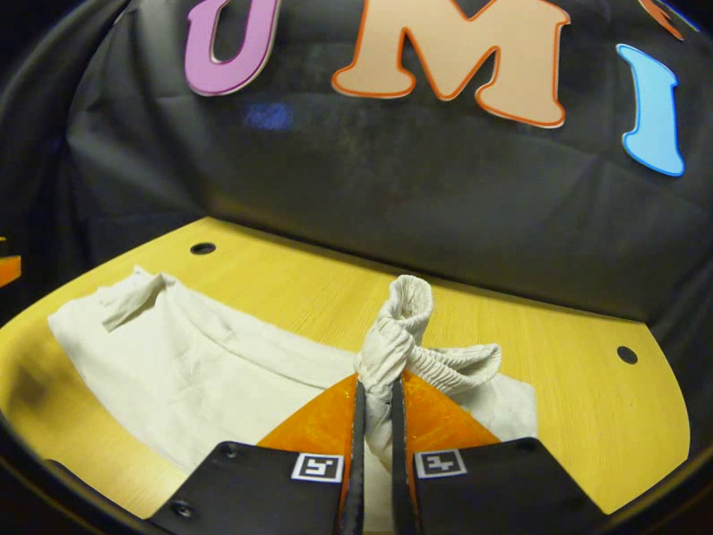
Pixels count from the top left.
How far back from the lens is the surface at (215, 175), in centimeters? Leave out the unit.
58.9
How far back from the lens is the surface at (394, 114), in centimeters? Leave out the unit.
39.4
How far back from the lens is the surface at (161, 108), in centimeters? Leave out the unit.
48.1
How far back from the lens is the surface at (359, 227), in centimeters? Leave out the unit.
56.2
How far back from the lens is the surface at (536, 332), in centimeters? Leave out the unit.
46.8
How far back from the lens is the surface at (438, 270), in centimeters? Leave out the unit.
57.2
